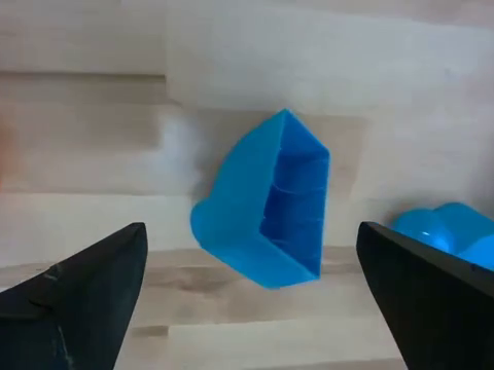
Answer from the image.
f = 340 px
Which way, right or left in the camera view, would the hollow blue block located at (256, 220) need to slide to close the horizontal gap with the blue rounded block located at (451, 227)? Right
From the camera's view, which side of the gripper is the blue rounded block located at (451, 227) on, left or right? Right
